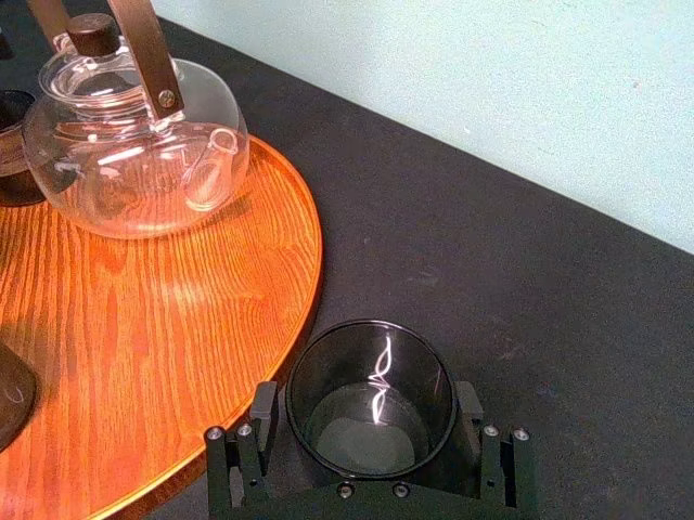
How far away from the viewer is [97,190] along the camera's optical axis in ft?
0.849

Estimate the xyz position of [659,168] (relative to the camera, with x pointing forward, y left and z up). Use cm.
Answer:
(26.9, -19.7, 6.2)

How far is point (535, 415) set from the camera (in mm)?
214

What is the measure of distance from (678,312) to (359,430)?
20.4cm

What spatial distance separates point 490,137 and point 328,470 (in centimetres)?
28.4

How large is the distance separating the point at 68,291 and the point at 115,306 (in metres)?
0.036

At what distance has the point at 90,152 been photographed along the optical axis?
250 millimetres

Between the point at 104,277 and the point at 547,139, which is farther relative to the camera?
the point at 547,139

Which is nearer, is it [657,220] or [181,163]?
[181,163]

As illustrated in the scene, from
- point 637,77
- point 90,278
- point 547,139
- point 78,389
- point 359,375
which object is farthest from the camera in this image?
point 547,139

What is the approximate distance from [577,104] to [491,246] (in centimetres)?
11.0

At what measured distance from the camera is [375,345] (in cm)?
19.2

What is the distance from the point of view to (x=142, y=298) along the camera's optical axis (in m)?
0.264

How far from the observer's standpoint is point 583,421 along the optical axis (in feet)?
0.691

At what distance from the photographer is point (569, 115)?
289 mm

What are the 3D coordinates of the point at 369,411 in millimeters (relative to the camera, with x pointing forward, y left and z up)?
(199, -9, -68)

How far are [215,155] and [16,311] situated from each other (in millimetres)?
160

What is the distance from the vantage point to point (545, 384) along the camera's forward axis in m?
0.224

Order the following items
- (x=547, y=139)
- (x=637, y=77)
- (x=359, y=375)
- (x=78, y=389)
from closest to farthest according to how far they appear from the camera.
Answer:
(x=359, y=375)
(x=78, y=389)
(x=637, y=77)
(x=547, y=139)

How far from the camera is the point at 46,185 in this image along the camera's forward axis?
0.886ft

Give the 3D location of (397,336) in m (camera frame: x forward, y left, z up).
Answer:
(0.187, -0.021, -0.031)

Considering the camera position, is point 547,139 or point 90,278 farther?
point 547,139

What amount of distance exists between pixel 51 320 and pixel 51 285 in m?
0.029
